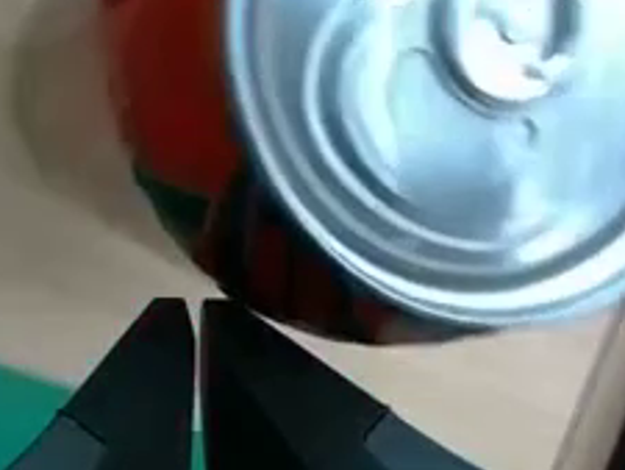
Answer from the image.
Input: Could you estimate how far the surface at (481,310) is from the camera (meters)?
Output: 0.095 m
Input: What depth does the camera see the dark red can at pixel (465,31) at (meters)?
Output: 0.090 m
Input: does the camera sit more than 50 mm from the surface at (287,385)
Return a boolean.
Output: true
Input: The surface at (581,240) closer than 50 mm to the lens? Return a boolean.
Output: false
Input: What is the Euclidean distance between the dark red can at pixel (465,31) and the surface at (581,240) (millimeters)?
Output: 25 mm
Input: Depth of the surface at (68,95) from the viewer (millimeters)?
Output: 189 mm
